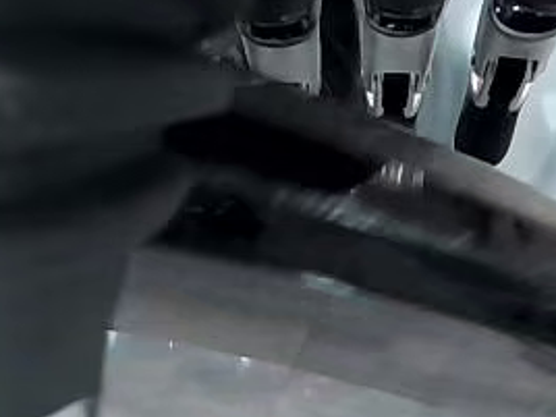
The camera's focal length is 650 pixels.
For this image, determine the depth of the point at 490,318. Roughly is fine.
That's 8 cm.

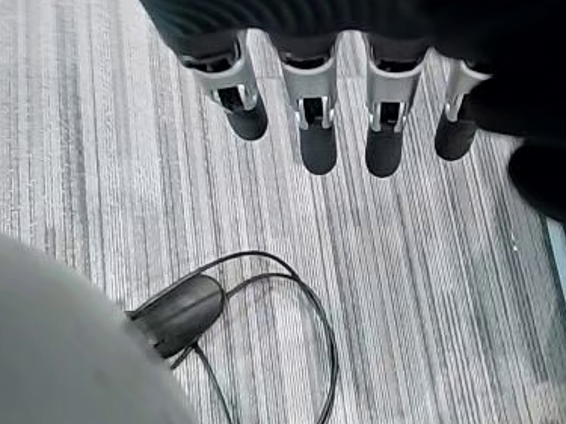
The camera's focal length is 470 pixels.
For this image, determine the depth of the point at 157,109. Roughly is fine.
That's 60 cm.

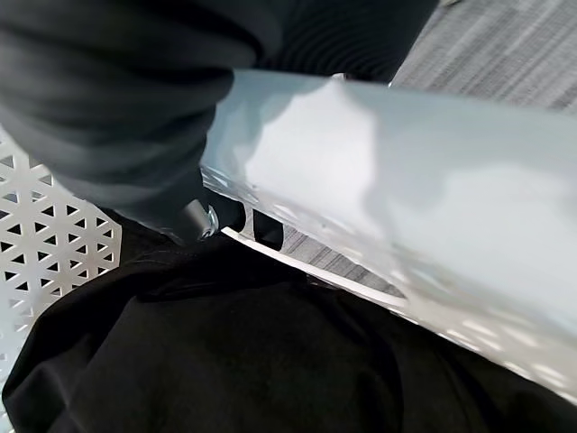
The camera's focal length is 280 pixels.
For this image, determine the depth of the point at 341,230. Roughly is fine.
That's 6 cm.

